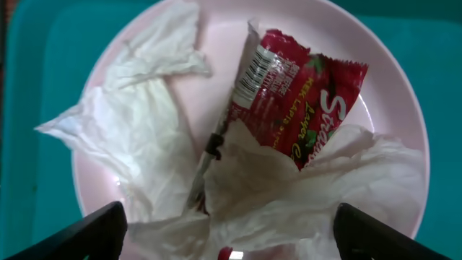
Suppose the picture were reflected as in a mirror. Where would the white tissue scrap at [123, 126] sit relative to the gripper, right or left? right
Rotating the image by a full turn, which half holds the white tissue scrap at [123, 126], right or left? left
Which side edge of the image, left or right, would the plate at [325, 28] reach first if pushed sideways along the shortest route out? right
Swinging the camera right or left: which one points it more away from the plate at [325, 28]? left
